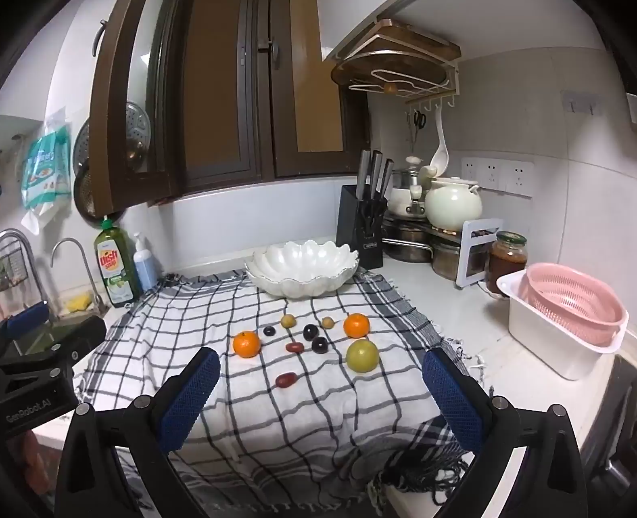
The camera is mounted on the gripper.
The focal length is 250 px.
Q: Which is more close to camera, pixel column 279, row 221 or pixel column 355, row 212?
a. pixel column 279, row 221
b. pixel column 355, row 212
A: b. pixel column 355, row 212
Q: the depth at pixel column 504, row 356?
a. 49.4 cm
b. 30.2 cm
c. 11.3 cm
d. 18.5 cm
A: b. 30.2 cm
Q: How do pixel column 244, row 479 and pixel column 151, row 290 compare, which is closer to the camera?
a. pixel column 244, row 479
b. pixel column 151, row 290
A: a. pixel column 244, row 479
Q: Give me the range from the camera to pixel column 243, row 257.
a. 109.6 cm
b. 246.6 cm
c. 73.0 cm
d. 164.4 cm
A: c. 73.0 cm
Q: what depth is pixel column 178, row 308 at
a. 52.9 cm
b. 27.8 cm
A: a. 52.9 cm
